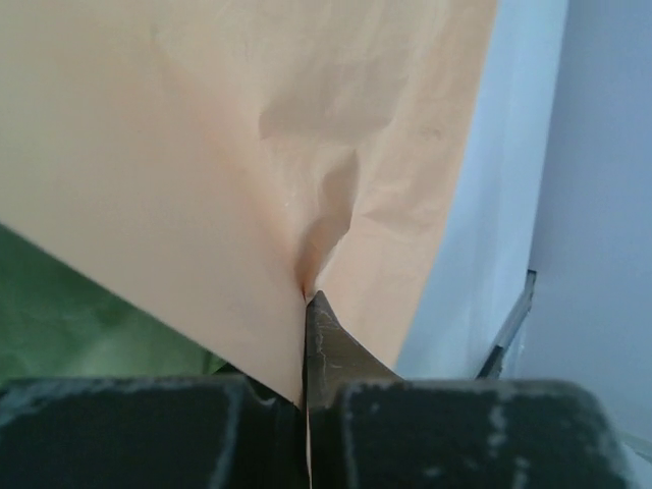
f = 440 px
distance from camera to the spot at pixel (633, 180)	26 inches
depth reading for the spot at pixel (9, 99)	4 inches
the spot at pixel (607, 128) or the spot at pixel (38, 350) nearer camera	the spot at pixel (38, 350)
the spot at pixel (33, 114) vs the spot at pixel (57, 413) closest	the spot at pixel (57, 413)
